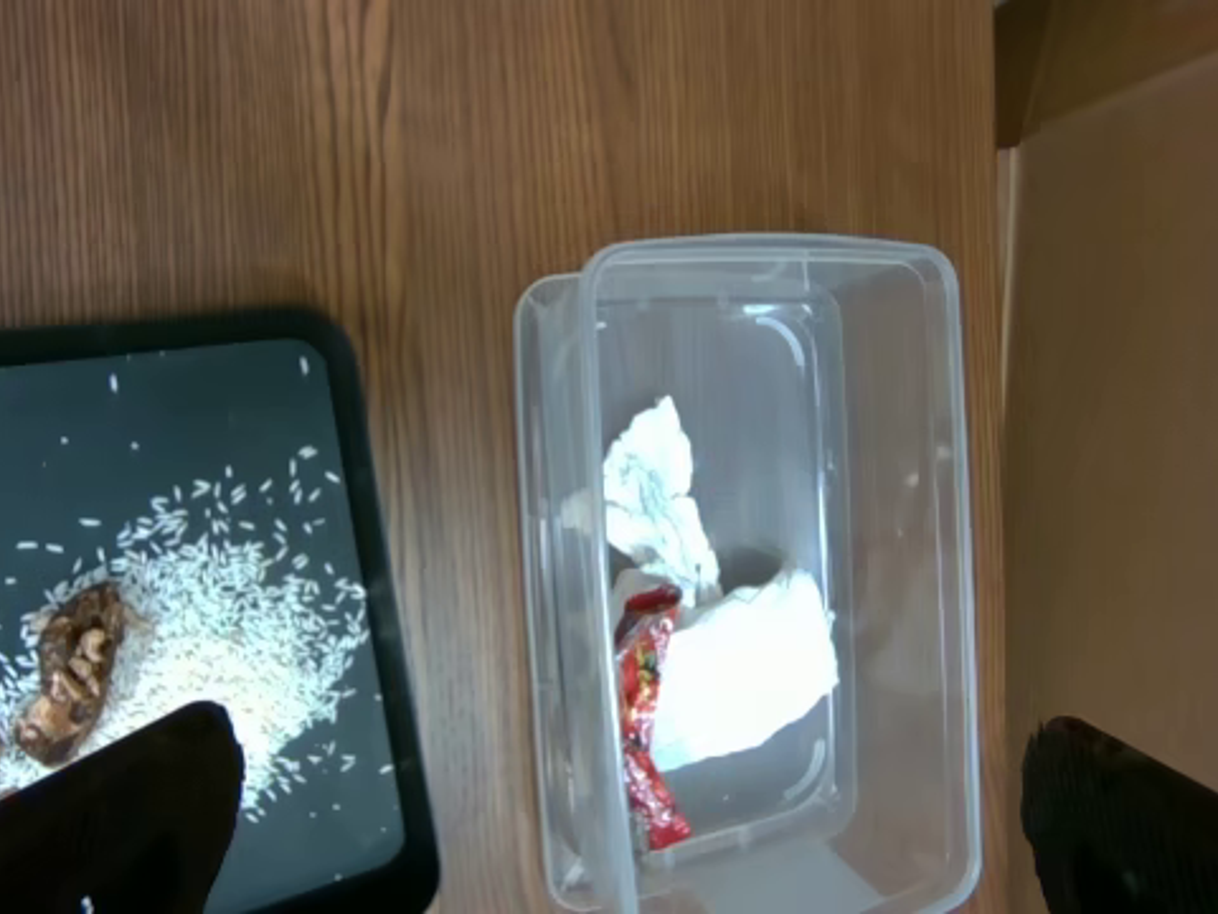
Input: Please tell me how long the brown food scrap @ (85, 630) is.
Output: 7.1 centimeters
Input: What gripper opening do I need for the brown food scrap @ (85, 630)?
Output: 2.9 centimeters
